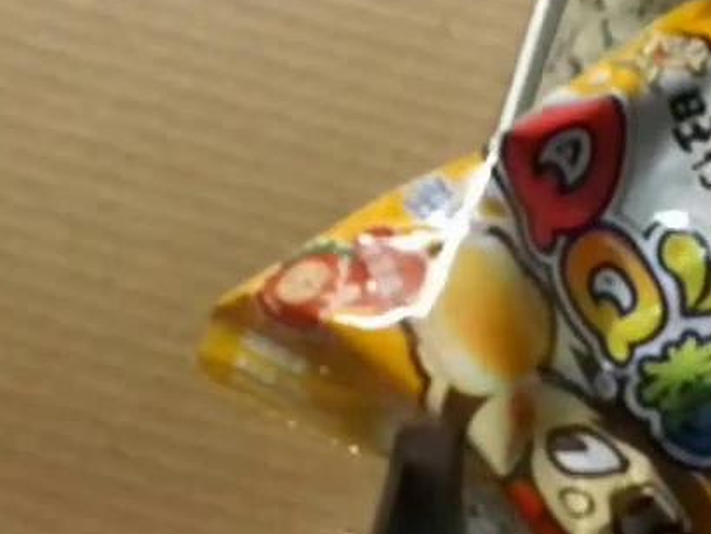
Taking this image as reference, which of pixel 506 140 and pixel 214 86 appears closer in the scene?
pixel 506 140

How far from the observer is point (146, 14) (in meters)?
0.342

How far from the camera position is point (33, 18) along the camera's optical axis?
34.6 centimetres

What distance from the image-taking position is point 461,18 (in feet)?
1.082

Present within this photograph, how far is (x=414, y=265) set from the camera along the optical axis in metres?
0.180

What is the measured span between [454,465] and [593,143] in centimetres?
6.4

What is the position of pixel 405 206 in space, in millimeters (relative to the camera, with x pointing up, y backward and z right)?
(9, -188, 8)

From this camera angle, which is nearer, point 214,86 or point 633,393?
point 633,393

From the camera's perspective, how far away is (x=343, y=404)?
184 millimetres

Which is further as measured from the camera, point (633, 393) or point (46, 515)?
point (46, 515)

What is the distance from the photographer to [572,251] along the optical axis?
18.4 centimetres

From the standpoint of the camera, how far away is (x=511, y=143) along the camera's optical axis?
0.607 ft

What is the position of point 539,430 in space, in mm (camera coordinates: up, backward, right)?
(-22, -171, 25)

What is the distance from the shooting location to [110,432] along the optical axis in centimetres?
32.0

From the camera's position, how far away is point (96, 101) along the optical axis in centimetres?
33.9

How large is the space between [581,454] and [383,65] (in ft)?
0.584

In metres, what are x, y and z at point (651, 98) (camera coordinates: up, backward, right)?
(0.025, -0.188, 0.044)

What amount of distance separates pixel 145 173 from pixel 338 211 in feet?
0.161

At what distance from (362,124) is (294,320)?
0.496 feet
